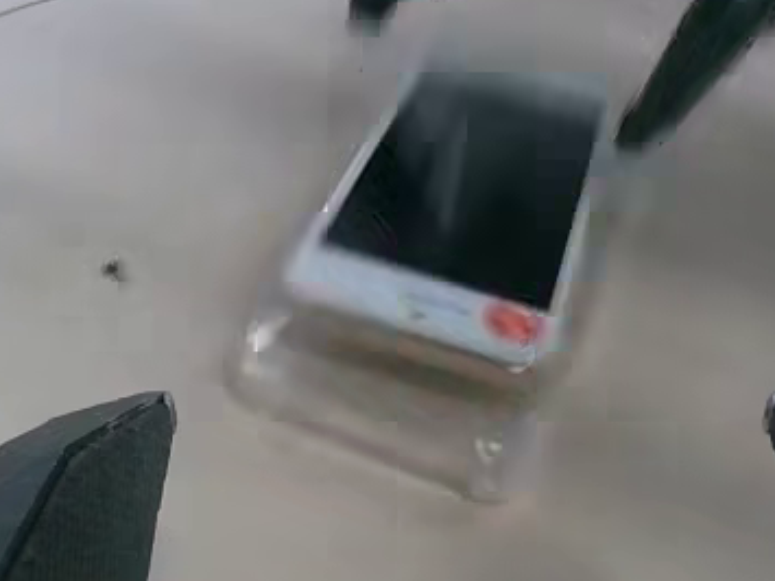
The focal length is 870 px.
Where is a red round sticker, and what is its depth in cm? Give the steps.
Location: (511, 322)
Edges: (486, 313), (538, 334)
Size in pixels = √((538 - 486)² + (334 - 313)²) = 56 px
Actual size ≈ 1.1 cm
Depth = focal length × actual size / size in pixels = 870 × 1.1 / 56 = 17.1 cm
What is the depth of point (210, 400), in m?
0.164
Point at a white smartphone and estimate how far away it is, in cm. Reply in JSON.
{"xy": [481, 276], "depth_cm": 18.2}
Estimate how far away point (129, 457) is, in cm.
8.7
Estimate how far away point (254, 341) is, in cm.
17.6
